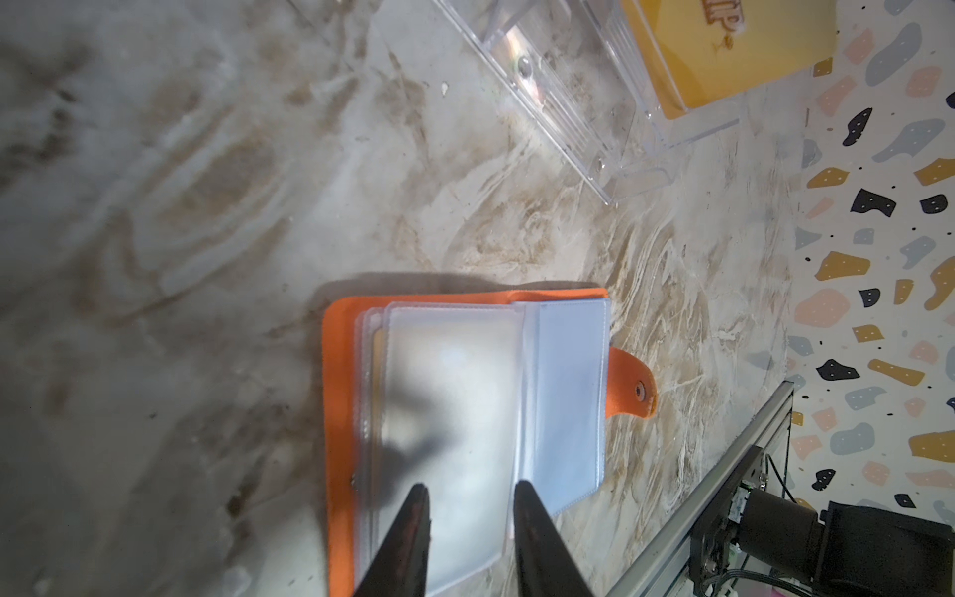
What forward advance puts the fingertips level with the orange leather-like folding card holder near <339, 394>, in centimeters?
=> 1.5 centimeters
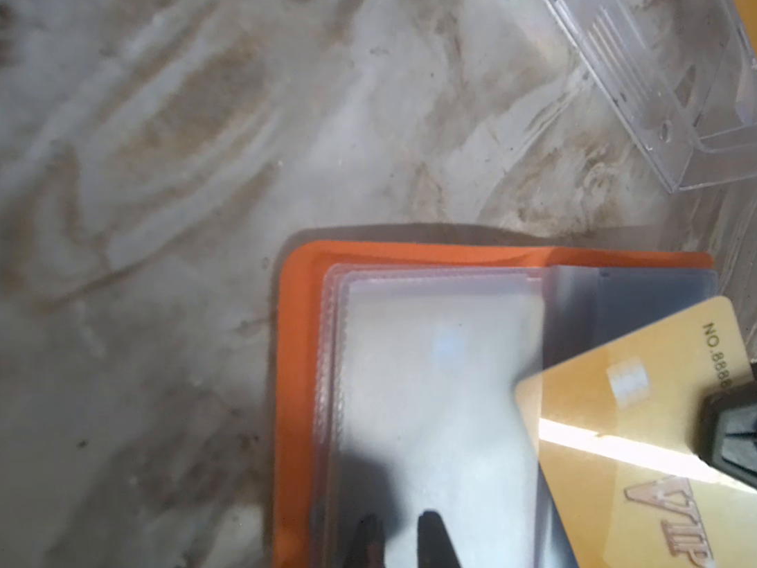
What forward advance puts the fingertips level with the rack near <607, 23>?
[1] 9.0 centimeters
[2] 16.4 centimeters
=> [1] 9.0 centimeters
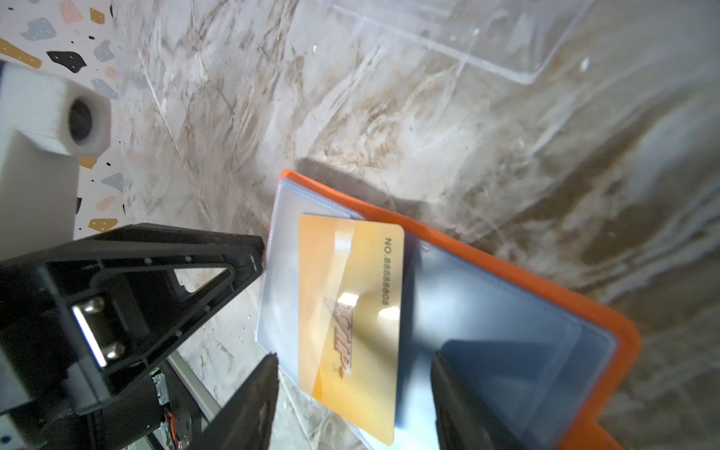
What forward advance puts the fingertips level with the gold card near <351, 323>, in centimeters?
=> 1.7 centimeters
